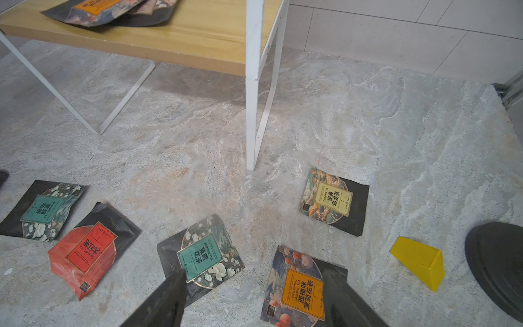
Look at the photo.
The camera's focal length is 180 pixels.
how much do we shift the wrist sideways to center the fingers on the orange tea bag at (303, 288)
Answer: 2.3 inches right
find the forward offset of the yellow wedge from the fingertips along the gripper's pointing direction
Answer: 3.6 inches
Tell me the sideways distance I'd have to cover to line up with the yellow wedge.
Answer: 7.7 inches right
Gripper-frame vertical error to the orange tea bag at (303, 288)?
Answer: 5.0 inches down
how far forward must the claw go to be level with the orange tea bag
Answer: 3.1 inches
